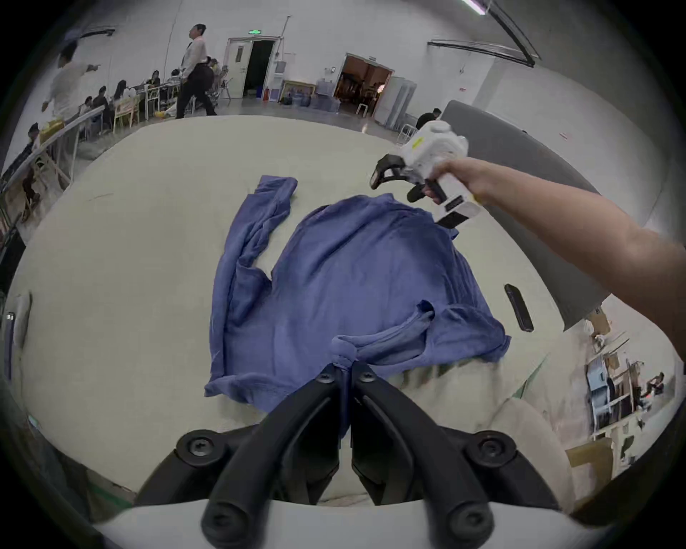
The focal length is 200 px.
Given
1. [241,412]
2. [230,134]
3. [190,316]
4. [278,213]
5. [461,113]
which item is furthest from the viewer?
[461,113]

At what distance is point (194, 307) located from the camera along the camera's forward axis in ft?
0.71

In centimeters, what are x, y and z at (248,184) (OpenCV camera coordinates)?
(-21.7, -21.0, 40.7)

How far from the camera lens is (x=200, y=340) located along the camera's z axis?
19.9cm

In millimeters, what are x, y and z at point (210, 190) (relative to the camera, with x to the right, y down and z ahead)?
(-288, -185, 358)

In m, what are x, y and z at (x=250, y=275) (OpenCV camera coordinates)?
(-0.126, 0.000, 0.260)

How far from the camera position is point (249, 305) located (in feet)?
0.81

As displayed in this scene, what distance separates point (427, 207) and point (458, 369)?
19.66 inches

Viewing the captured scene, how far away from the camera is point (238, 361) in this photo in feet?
0.66

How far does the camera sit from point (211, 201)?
1.114 feet

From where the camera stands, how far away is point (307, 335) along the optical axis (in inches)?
9.71

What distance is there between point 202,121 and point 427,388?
1.34 metres

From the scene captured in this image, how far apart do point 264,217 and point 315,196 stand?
0.499 feet

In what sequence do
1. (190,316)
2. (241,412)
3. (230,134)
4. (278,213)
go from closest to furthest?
(241,412), (190,316), (278,213), (230,134)

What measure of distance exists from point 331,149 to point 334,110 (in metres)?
5.43

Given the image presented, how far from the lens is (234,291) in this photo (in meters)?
0.25

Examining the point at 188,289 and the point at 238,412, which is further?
the point at 188,289

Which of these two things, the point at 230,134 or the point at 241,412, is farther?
the point at 230,134

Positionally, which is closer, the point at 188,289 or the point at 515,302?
the point at 188,289

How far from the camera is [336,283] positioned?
0.999 feet

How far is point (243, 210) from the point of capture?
33.9 centimetres

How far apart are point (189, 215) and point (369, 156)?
73.3 centimetres

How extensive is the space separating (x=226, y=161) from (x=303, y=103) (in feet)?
18.69
